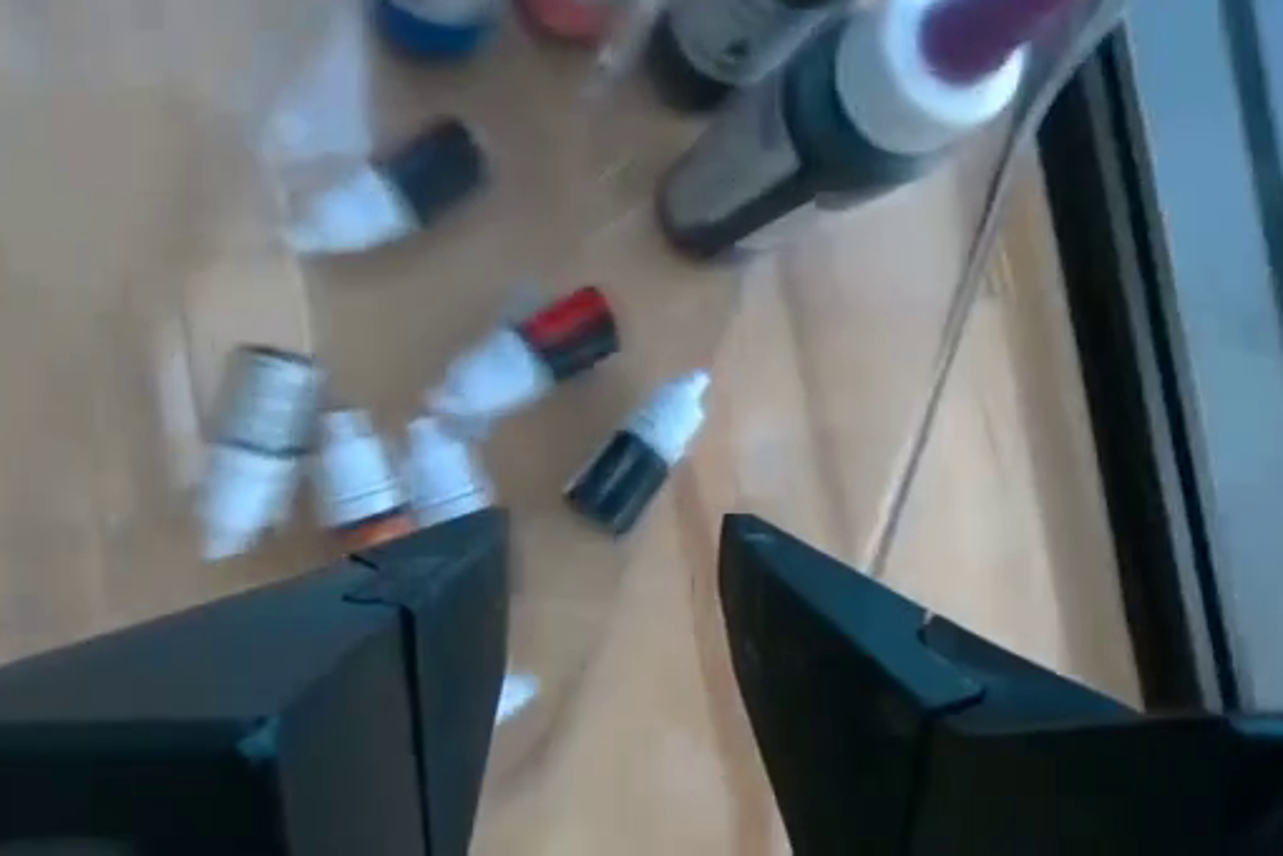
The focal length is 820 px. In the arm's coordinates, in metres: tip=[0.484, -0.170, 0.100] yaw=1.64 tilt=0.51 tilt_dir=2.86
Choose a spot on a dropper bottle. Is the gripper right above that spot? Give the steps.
Dropper bottle: at (904, 76)
Spot straight below the gripper: (517, 525)
Gap right in the picture ≈ 0.047 m
Gap up in the picture ≈ 0.072 m
Picture right, in the arm's axes = (cos(yaw), sin(yaw)) = (cos(1.64), sin(1.64)) = (-0.069, 0.998)
Picture up, in the arm's axes = (-sin(yaw), cos(yaw)) = (-0.998, -0.069)
Move = gap right × picture right + gap up × picture up = 0.047 × (-0.069, 0.998) + 0.072 × (-0.998, -0.069) = (-0.075, 0.042) m
Target = tip + move = (0.484, -0.170) + (-0.075, 0.042) = (0.409, -0.128) m
Length of the move = √((-0.075)² + 0.042²) = 0.086 m
Lined up (within 0.02 m)? 0.086 ≥ 0.02, so no
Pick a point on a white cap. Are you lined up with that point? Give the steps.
White cap: at (670, 416)
Spot straight below the gripper: (517, 525)
Gap right in the picture ≈ 0.036 m
Gap up in the picture ≈ 0.027 m
Picture right, in the arm's axes = (cos(yaw), sin(yaw)) = (cos(1.64), sin(1.64)) = (-0.069, 0.998)
Picture up, in the arm's axes = (-sin(yaw), cos(yaw)) = (-0.998, -0.069)
Move = gap right × picture right + gap up × picture up = 0.036 × (-0.069, 0.998) + 0.027 × (-0.998, -0.069) = (-0.029, 0.034) m
Target = tip + move = (0.484, -0.170) + (-0.029, 0.034) = (0.455, -0.136) m
Length of the move = √((-0.029)² + 0.034²) = 0.045 m
Lined up (within 0.02 m)? 0.045 ≥ 0.02, so no
